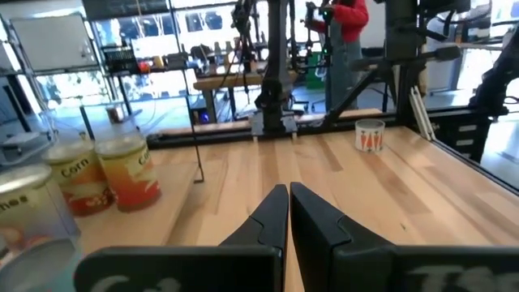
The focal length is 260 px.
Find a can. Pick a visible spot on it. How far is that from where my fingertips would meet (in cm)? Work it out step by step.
Where the fingertips would meet: at (286, 194), depth ≈ 11.0 cm
Can: at (123, 152), depth ≈ 34.3 cm
Forward = object depth − fingertip depth = 34.3 − 11.0 = 23.3 cm
Right of the fingertips ≈ -19.2 cm
Down from the fingertips ≈ -1.3 cm
Straight-line distance = √(forward² + right² + down²) = √(23.3² + (-19.2)² + (-1.3)²) = 30.2 cm
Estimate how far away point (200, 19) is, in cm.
335.7
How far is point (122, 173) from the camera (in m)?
0.35
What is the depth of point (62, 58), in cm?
338.3
